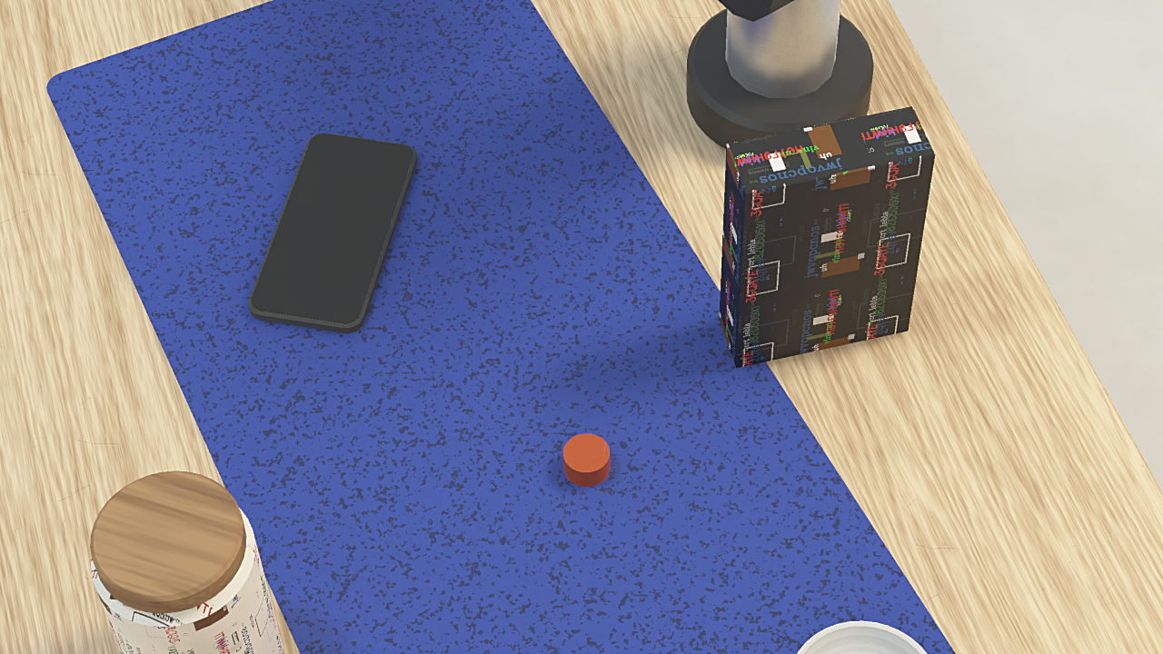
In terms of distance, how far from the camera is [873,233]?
3.978 feet

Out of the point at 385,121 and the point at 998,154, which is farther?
the point at 998,154

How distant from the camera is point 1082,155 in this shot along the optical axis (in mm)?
2209

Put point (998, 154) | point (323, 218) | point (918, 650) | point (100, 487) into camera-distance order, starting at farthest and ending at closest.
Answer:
point (998, 154) → point (323, 218) → point (100, 487) → point (918, 650)

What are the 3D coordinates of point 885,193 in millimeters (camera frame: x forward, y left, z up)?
(1187, -160, 70)

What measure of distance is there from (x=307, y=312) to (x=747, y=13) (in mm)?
305

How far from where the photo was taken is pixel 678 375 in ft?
4.199

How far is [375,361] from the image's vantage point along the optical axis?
1291 mm

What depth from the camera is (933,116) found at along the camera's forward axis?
1.395 metres

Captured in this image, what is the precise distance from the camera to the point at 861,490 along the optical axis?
1232 mm

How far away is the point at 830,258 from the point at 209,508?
0.364m

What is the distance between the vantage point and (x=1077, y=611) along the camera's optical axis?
46.61 inches

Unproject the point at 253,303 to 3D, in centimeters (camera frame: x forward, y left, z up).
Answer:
(130.8, 19.0, 1.3)

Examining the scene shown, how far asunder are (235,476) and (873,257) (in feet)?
1.216

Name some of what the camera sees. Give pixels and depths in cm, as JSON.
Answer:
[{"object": "jar", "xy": [181, 569], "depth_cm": 106.0}, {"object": "cap", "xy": [586, 460], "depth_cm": 122.9}]

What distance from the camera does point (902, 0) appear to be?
2.342 m

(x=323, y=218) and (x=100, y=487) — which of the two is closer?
(x=100, y=487)

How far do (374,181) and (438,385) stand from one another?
0.501 feet
